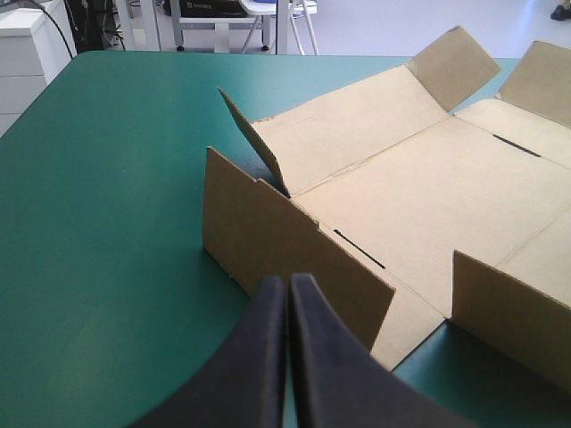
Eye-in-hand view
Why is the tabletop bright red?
It isn't red; it's dark green.
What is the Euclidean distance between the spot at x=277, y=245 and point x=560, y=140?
43.7 cm or so.
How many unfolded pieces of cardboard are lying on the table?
One.
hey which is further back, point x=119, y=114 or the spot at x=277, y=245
Probably point x=119, y=114.
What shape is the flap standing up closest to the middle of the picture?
Roughly a long rectangle.
